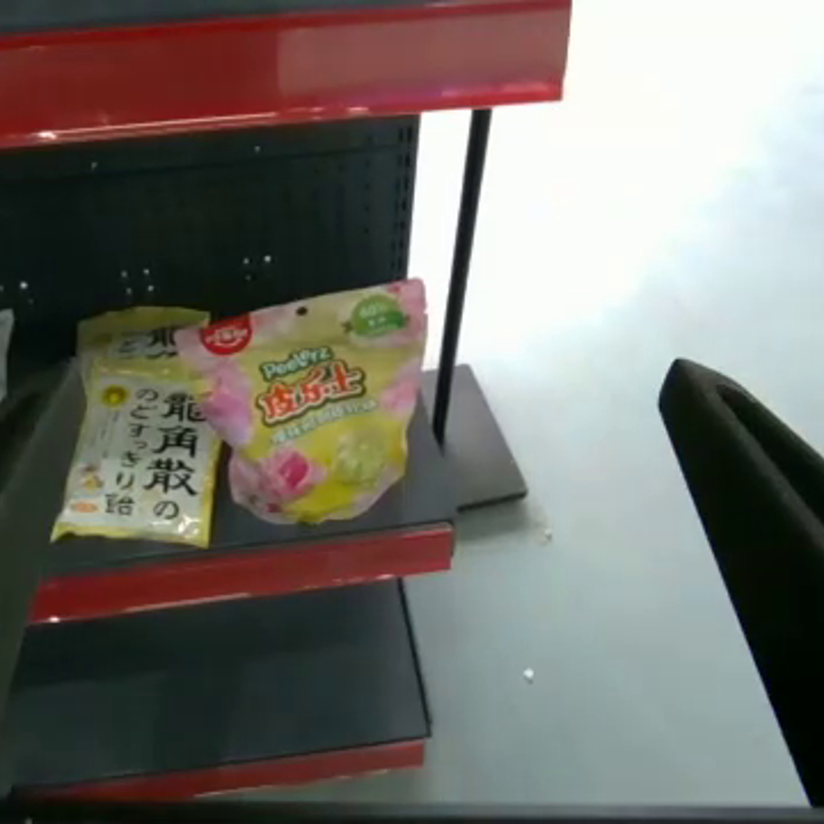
The width of the yellow candy bag seen at <305, 367> is 0.15 m.
The yellow candy bag seen at <305, 367> has a depth from the camera of 0.53 m.
